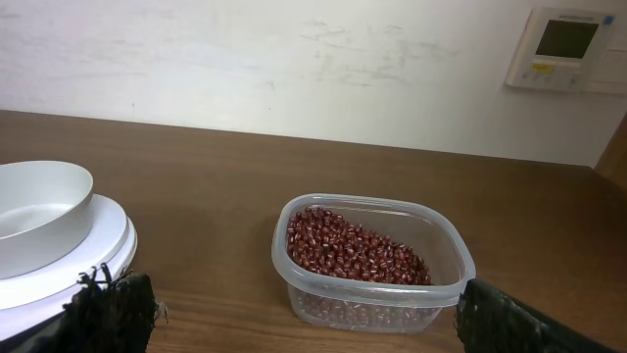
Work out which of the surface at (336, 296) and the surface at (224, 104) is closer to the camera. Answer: The closer one is the surface at (336, 296).
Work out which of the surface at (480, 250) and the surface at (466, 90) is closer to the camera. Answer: The closer one is the surface at (480, 250).
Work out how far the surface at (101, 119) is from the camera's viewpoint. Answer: Roughly 62.1 cm from the viewpoint.
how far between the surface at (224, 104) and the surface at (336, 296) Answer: Somewhere around 47.8 cm.
